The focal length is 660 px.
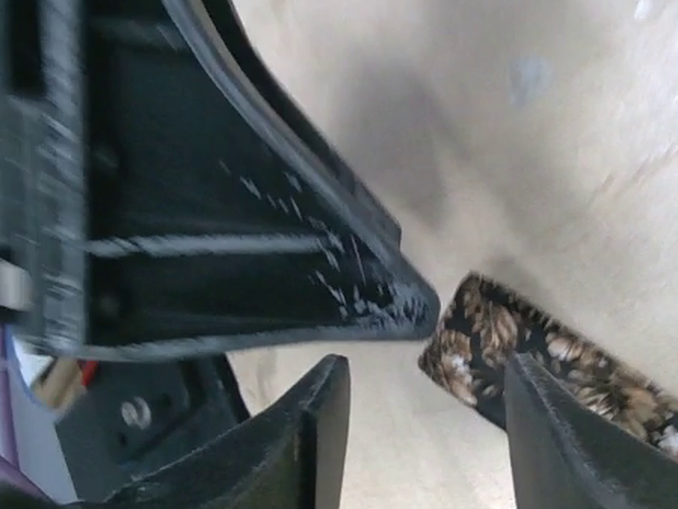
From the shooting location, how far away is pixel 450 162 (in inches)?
9.30

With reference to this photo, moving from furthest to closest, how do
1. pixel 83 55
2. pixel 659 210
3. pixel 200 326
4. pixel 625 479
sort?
pixel 659 210
pixel 200 326
pixel 83 55
pixel 625 479

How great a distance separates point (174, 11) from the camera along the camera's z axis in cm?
12.1

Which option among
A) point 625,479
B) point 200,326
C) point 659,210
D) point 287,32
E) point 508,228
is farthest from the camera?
point 287,32

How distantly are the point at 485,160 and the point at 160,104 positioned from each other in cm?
12.7

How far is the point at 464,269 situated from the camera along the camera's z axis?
0.230 metres

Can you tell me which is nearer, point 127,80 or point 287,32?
point 127,80

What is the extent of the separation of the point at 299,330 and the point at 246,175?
0.119 ft

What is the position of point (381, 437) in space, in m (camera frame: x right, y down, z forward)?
(0.017, 0.070, 0.249)

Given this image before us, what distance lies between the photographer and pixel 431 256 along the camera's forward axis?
0.786ft

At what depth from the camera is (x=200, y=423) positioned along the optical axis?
1.005 ft

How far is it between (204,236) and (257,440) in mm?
57

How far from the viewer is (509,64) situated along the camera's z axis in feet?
0.733

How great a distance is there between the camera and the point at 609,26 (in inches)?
7.94

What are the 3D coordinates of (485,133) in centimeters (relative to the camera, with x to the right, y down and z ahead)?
(5.2, -4.2, 22.8)

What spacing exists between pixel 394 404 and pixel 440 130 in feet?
0.338

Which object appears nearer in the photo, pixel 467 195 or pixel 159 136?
pixel 159 136

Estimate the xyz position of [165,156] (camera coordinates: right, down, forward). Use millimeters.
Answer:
(-33, -19, 135)

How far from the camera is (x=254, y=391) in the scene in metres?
0.295

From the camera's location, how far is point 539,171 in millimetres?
213

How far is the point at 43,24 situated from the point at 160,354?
0.212 ft

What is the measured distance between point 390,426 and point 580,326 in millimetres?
85

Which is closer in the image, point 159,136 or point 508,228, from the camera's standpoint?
point 159,136
